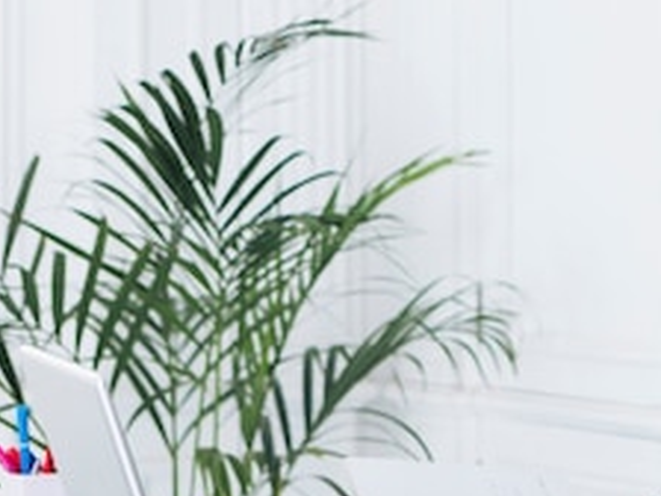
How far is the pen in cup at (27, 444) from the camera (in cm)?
229.7
